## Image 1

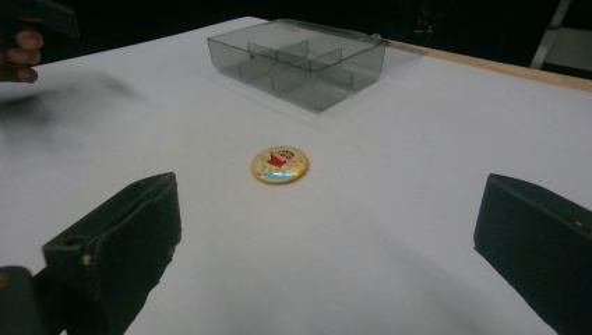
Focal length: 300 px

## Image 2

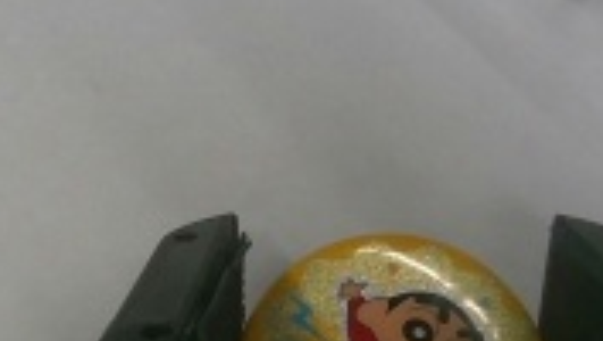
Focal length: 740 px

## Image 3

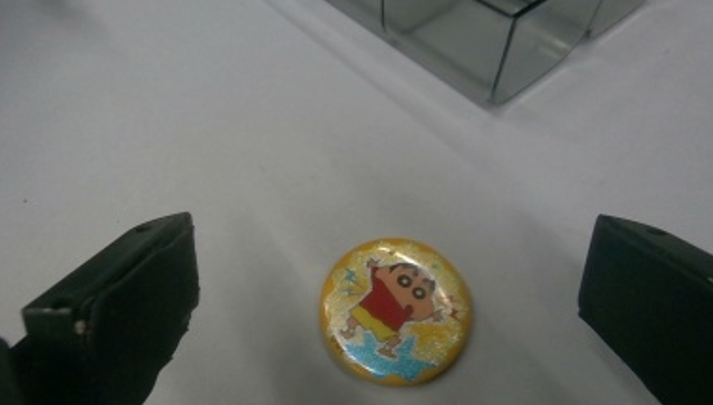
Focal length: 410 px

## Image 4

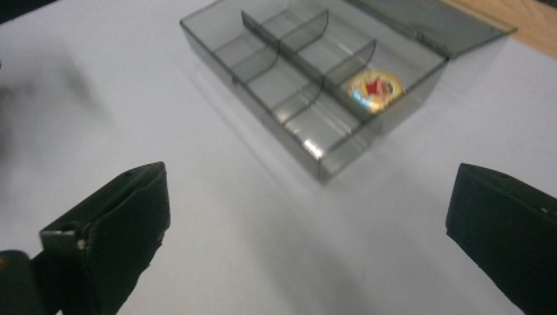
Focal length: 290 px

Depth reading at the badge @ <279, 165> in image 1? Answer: 23.4 centimeters.
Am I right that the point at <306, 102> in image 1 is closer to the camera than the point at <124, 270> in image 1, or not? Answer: No.
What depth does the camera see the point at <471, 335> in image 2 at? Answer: 8.6 centimeters.
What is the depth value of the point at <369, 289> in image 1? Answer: 15.8 centimeters.
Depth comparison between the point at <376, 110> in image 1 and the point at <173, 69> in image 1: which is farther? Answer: The point at <173, 69> in image 1.
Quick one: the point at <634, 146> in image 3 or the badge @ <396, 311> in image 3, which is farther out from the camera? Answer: The point at <634, 146> in image 3.
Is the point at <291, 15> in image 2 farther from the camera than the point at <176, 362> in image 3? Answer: Yes.
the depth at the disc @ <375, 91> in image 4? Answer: 23.5 centimeters.
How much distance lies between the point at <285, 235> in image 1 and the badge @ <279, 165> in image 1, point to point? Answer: 6.3 centimeters.
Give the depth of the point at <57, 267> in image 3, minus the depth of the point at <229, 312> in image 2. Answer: 5.5 centimeters.
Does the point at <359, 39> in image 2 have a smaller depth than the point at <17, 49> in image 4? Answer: Yes.
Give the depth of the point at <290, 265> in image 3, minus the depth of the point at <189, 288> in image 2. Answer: 5.8 centimeters.
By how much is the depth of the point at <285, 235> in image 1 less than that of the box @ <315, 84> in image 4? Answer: 5.1 centimeters.
